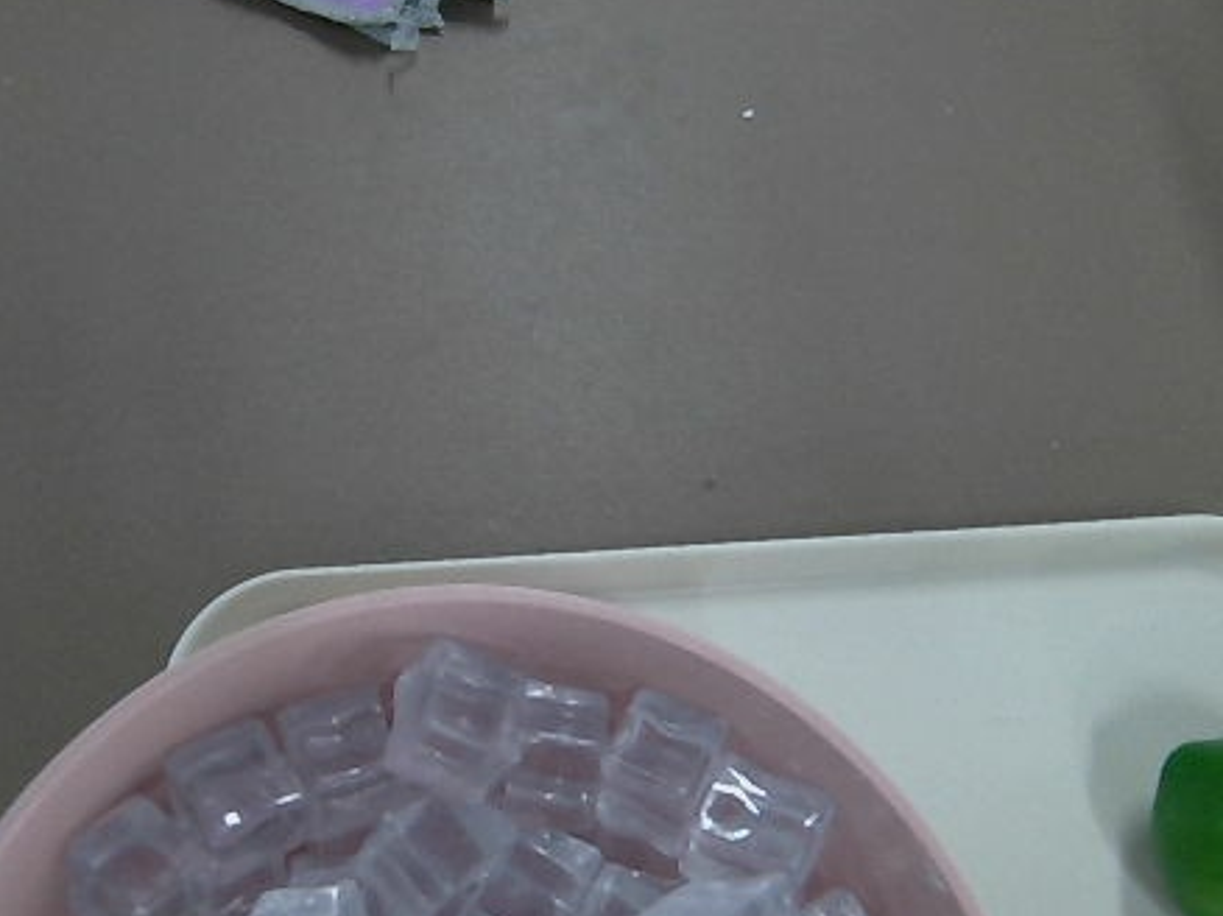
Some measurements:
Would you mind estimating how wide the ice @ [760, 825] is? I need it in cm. Just about 2.4 cm.
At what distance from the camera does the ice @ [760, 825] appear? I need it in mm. 251 mm.
